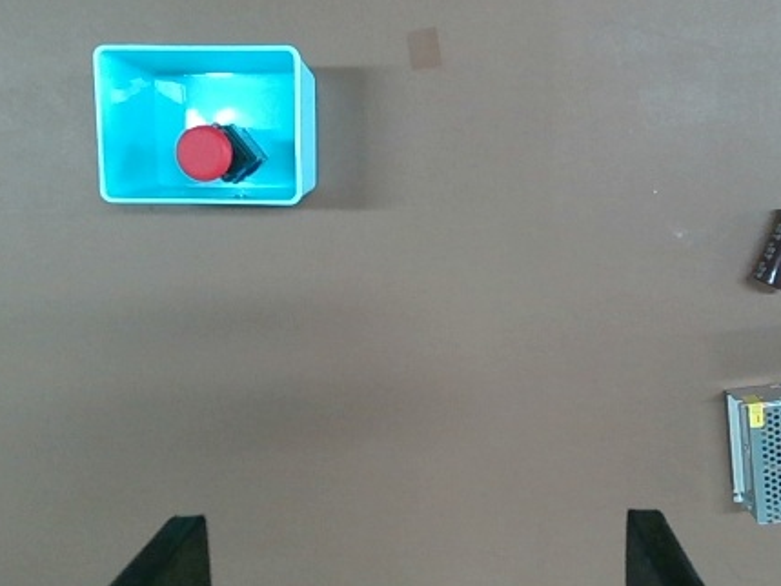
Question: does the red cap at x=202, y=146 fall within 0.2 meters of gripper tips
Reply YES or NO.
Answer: NO

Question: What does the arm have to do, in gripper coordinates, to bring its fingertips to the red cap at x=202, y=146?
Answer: left 0.168 meters, up 0.113 meters and forward 0.322 meters

